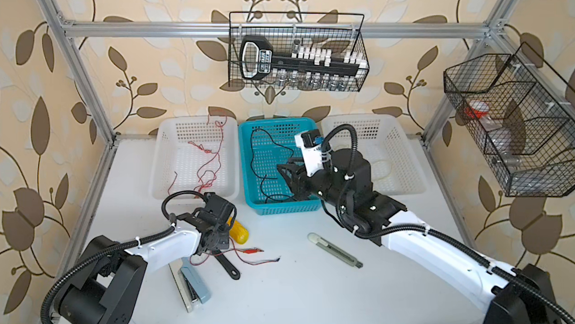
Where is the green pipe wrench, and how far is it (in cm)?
(235, 274), 89.8 cm
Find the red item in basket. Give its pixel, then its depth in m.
(478, 114), 0.822 m
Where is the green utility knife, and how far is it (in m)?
(313, 237), 0.964 m
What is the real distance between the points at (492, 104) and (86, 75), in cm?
117.9
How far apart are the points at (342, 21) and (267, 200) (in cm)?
55.8
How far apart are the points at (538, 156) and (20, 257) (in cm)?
122.5
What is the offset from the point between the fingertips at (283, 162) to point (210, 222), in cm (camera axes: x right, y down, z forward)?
-16.4, 13.2, -5.1
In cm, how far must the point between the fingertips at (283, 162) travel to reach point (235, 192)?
22.1
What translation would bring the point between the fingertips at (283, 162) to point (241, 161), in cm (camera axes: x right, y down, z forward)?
-10.4, -0.9, 23.8
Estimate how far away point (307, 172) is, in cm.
68.7
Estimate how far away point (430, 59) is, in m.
1.02
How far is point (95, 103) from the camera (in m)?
1.13
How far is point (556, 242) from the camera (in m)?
0.74
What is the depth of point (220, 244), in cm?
84.2
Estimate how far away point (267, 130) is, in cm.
114.1
